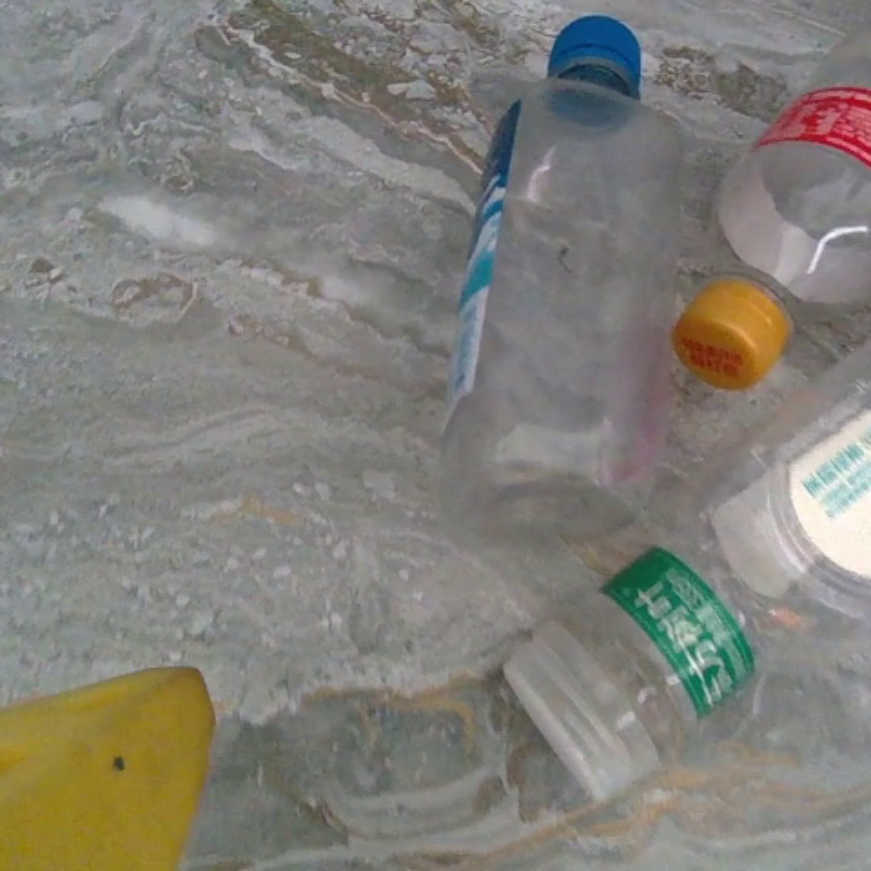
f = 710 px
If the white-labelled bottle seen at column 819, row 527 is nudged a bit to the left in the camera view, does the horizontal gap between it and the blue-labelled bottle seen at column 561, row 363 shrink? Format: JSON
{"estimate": "yes"}
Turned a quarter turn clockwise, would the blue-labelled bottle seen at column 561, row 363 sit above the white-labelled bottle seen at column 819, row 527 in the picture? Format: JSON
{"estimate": "yes"}
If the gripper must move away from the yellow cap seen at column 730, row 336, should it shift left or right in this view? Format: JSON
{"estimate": "left"}
